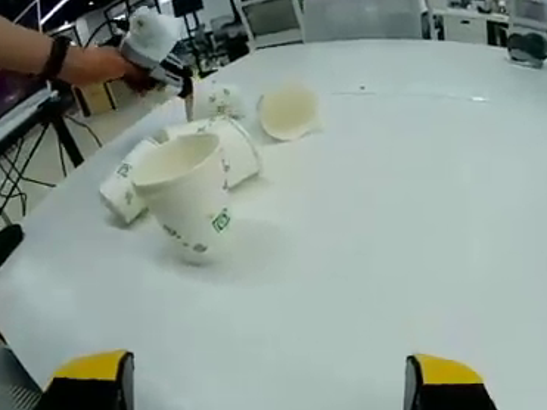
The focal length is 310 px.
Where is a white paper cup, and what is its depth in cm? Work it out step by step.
Pixel: (289, 108)
Opposite edges: (260, 112), (317, 112)
Apparent span = 317 − 260 = 57 px
Actual span ≈ 7.6 cm
Distance from the camera = focal length × actual span / apparent span = 310 × 7.6 / 57 = 41.3 cm
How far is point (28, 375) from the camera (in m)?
0.19
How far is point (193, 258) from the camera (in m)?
0.26
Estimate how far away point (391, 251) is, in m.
0.23
